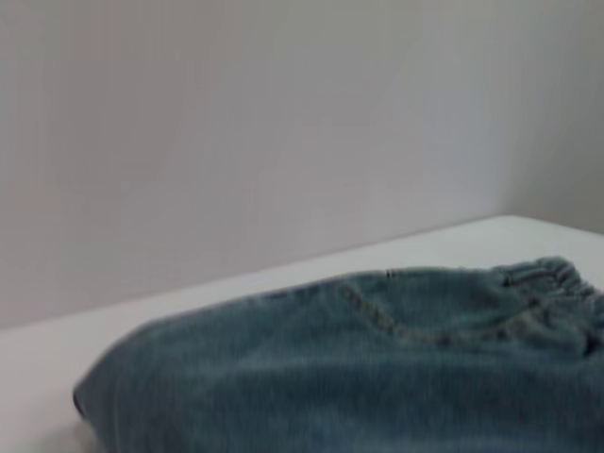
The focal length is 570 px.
Question: depth from camera for the point at x=243, y=203
Report lengths in cm. Tell me briefly.
Answer: Approximately 45.5 centimeters.

Question: Of the point at x=513, y=136 and the point at x=331, y=254, is the latter farther from the camera?
Answer: no

Question: In this image, is the point at x=70, y=153 over 20 centimeters away from the camera?
Answer: yes

Question: The point at x=131, y=308 closer than the point at x=460, y=118?
Answer: yes

Question: How far is the point at x=49, y=321 to the point at x=131, y=308? Report lengths in cm. Tell me briefly.
Answer: roughly 5.5 centimeters

Question: distance from the point at x=513, y=136 to the point at x=243, y=203? Report lengths in cm. Tell me briefly.
Answer: Just about 38.6 centimeters.

Question: Camera-to-point at x=49, y=321 range? Report lengths in cm. Answer in a sentence.
Answer: I'd estimate 39.9 centimeters.

